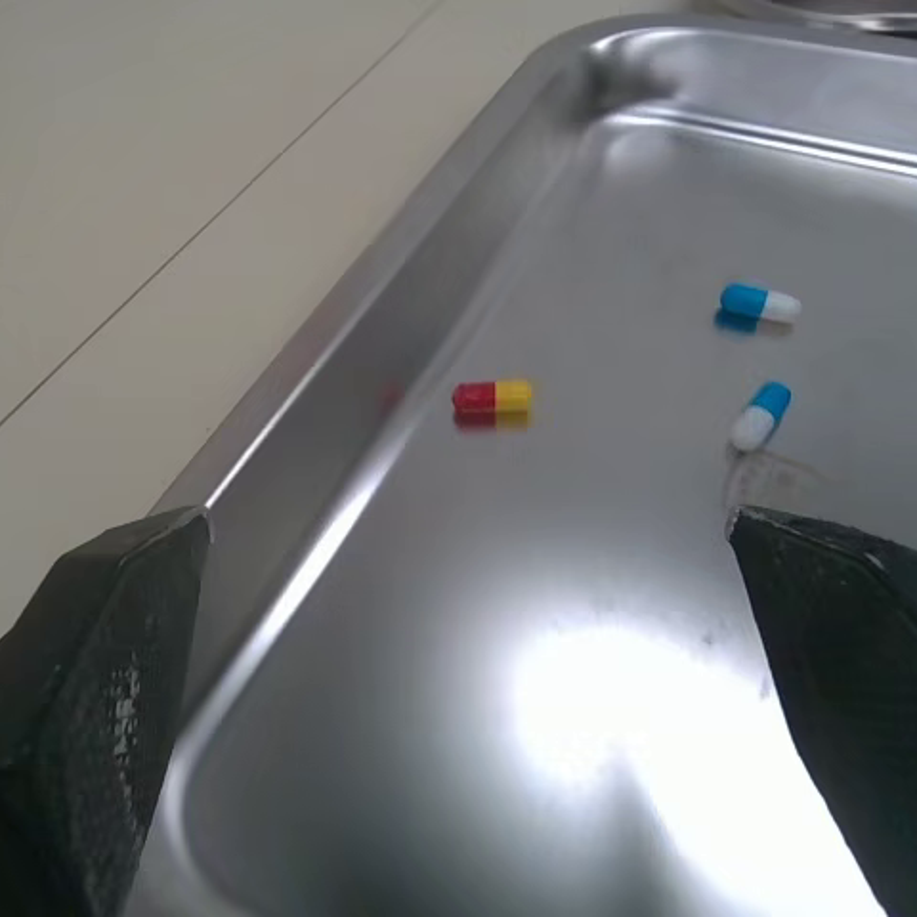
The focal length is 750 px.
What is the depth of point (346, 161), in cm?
26.6
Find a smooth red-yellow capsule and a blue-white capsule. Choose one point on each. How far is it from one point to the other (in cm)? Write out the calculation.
Smooth red-yellow capsule: at (509, 396), depth ≈ 18.4 cm
Blue-white capsule: at (742, 300), depth ≈ 19.5 cm
Gap in the image plane ≈ 6.8 cm
Depth gap = 19.5 - 18.4 = 1.1 cm
Total distance = √(gap in the image plane² + depth gap²) = √(6.8² + 1.1²) = 6.9 cm
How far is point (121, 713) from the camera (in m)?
0.07
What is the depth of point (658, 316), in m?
0.21
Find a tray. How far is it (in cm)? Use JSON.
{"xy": [484, 692], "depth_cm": 15.0}
